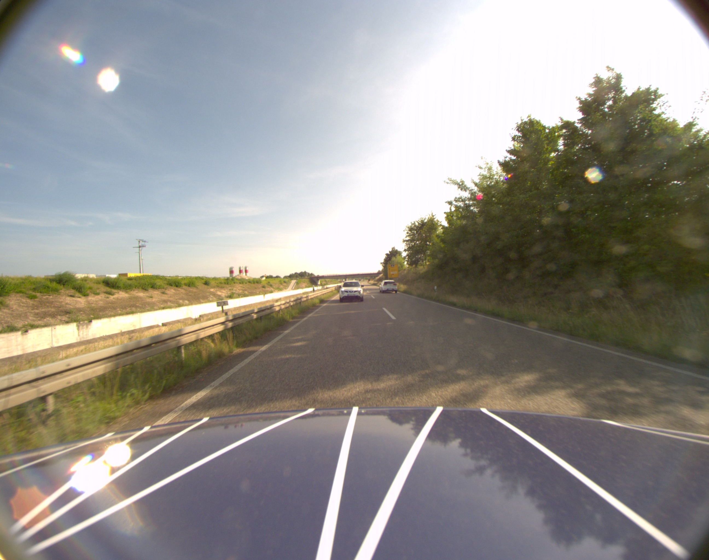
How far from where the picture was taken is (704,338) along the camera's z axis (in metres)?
5.27

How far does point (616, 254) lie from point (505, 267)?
6969mm

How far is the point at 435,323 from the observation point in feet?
30.5

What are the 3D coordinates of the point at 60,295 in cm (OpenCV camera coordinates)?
(-4604, 204, 3874)

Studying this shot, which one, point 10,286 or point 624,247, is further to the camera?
point 10,286

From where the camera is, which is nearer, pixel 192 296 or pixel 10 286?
pixel 10 286

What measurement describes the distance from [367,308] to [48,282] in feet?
176

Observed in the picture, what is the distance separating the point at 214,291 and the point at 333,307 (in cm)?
7285

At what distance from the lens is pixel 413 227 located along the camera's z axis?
49972mm

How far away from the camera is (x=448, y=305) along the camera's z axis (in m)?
15.0

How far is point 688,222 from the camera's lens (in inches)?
321

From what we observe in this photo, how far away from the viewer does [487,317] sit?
10263 millimetres

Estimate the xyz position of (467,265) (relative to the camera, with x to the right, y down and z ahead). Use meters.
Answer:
(9.85, -1.58, 22.08)

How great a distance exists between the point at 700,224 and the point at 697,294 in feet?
7.81

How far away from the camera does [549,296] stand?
11945 mm

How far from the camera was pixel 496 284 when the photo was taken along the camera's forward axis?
17432mm

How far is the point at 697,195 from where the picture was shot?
8327mm

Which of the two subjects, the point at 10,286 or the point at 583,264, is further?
the point at 10,286

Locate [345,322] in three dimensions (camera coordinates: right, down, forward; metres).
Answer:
(-0.39, 1.58, 9.85)

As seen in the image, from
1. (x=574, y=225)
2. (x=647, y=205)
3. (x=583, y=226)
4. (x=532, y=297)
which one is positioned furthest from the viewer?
(x=532, y=297)

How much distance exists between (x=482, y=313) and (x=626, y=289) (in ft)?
15.8

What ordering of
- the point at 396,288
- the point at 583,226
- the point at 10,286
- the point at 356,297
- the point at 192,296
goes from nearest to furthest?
the point at 583,226
the point at 356,297
the point at 396,288
the point at 10,286
the point at 192,296

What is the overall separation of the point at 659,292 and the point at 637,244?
2.32 metres
